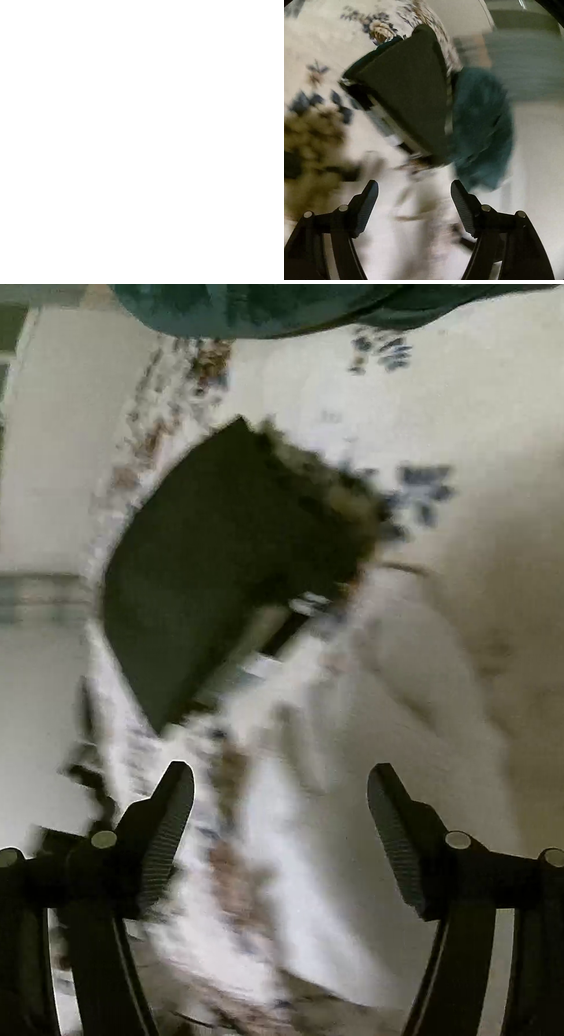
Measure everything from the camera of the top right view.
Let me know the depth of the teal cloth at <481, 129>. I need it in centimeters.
It's roughly 58.1 centimeters from the lens.

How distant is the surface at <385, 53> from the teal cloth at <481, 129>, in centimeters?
Roughly 54.7 centimeters in a straight line.

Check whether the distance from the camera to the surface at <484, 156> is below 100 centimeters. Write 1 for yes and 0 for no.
1

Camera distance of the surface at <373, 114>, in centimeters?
20.1 centimeters or so.

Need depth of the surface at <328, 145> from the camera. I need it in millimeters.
It's about 134 millimeters away.

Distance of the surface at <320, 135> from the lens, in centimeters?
Around 12.5 centimeters.

